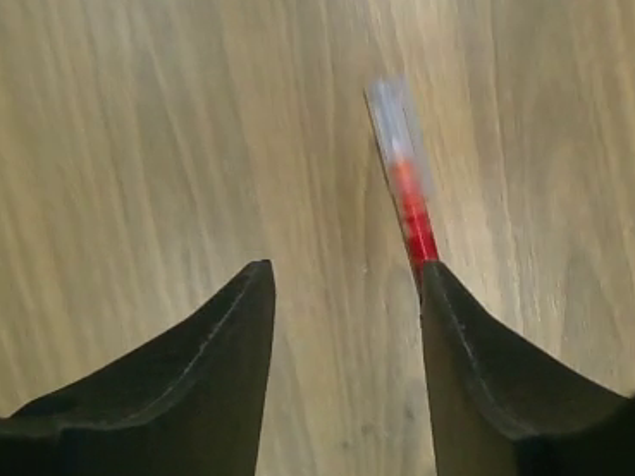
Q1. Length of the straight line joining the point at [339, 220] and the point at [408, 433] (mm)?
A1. Approximately 86 mm.

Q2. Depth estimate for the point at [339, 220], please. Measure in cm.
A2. It's roughly 24.5 cm from the lens.

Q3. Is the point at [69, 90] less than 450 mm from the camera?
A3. yes

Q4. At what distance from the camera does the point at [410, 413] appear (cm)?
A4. I'd say 25.7 cm.

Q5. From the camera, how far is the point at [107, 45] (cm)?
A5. It's 23.7 cm away.

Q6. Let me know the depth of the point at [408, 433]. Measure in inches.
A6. I'd estimate 10.2 in.

